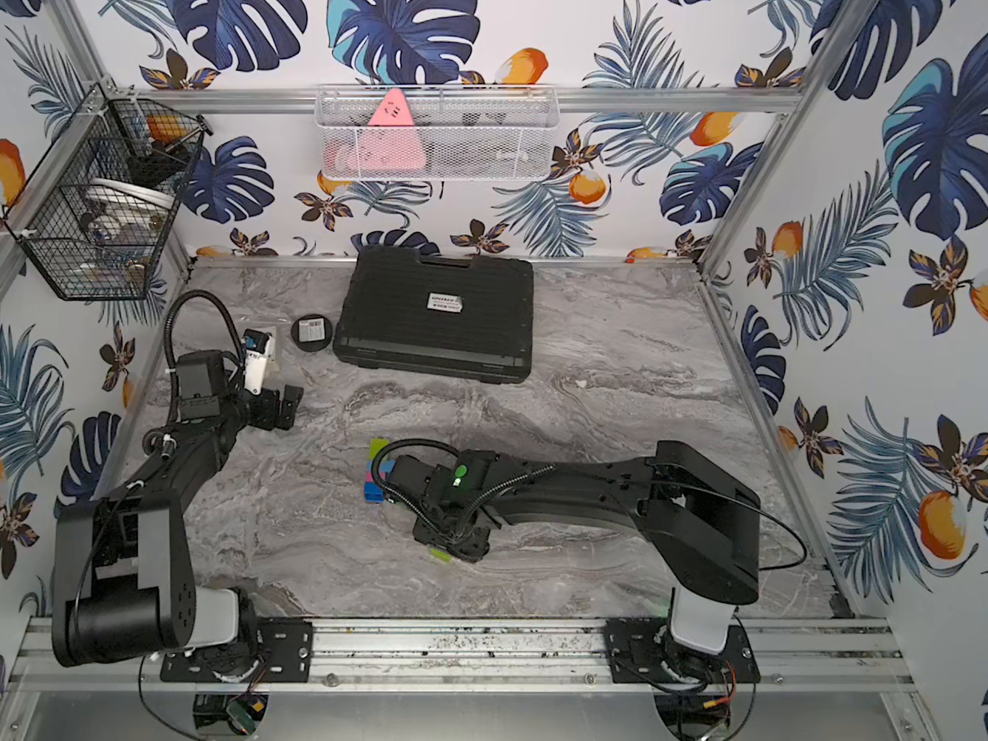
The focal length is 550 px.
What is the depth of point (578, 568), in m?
0.839
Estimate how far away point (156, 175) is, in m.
0.940
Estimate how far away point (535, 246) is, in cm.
126.7
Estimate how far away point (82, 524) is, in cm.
44.9
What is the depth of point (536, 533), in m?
0.869
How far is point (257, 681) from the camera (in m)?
0.722
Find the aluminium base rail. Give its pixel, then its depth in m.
(350, 657), 0.769 m
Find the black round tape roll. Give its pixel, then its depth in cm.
(311, 333), 108.9 cm
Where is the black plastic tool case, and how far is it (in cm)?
(403, 308), 106.4 cm
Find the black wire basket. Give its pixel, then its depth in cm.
(100, 224), 84.4 cm
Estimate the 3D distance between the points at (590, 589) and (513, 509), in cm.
36.3
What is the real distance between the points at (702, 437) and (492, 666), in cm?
53.1
